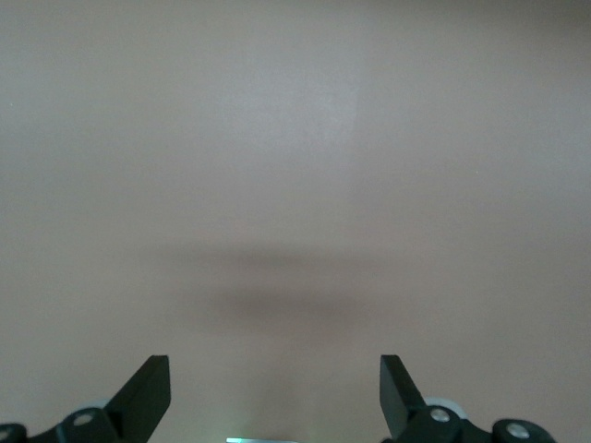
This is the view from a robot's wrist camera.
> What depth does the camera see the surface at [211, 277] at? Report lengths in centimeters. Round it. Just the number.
64
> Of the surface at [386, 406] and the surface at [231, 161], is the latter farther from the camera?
Yes
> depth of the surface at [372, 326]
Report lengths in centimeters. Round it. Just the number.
65
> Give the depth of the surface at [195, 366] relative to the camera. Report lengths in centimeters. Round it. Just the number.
66
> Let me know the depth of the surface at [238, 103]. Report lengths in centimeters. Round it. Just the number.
59
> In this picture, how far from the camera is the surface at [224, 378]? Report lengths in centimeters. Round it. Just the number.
66
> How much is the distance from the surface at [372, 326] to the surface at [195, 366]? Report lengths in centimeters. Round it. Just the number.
34
